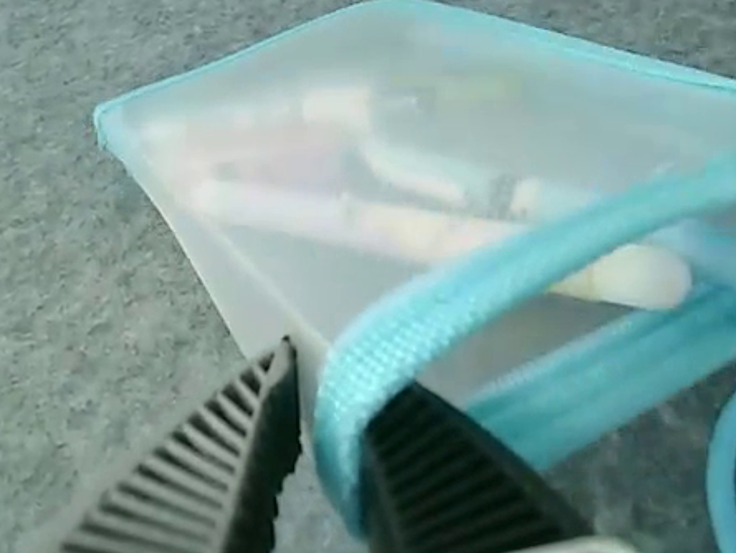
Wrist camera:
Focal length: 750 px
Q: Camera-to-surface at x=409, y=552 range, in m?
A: 0.083 meters
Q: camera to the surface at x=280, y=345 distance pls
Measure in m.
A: 0.127 meters
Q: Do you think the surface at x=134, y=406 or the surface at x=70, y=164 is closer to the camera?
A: The surface at x=134, y=406
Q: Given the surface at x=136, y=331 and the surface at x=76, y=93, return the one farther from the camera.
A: The surface at x=76, y=93
